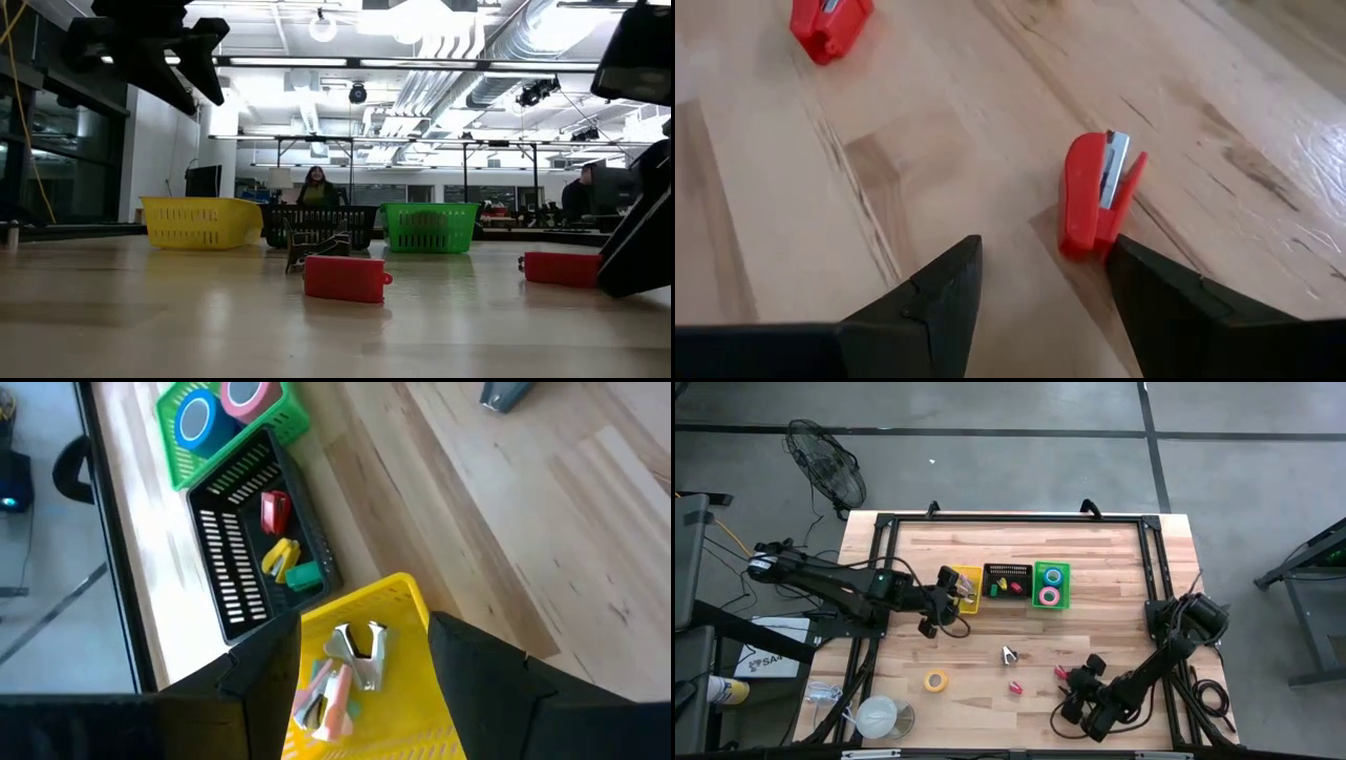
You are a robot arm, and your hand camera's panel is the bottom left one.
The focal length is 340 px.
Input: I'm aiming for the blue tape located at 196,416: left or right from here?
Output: Should be left.
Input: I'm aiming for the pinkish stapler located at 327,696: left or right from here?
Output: Should be left.
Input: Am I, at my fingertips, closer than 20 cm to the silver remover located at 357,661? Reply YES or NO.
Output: YES
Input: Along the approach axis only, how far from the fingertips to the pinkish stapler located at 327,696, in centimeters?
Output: Something like 10.7 cm.
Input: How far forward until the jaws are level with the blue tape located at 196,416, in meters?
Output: Something like 0.263 m.
